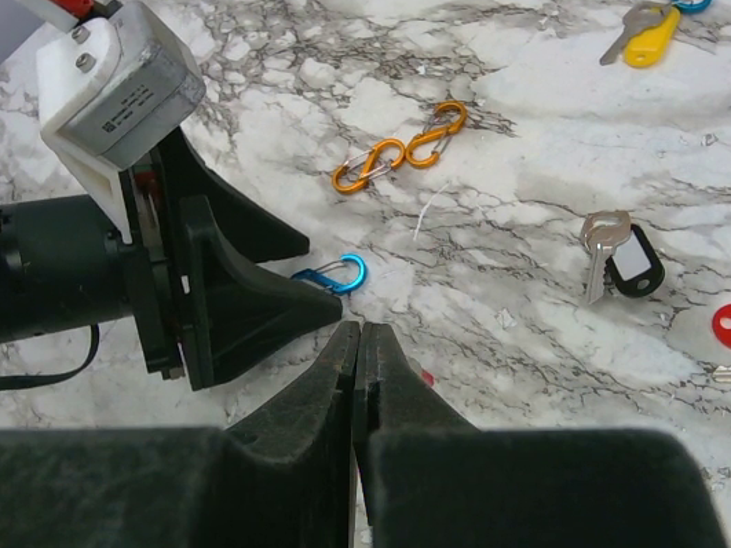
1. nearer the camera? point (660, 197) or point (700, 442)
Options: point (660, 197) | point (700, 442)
point (700, 442)
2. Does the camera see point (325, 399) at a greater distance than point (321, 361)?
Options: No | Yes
No
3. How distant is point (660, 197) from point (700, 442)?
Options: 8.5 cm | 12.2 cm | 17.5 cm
12.2 cm
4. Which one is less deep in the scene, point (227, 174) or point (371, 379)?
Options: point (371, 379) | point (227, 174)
point (371, 379)
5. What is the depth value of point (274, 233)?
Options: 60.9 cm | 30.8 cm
30.8 cm
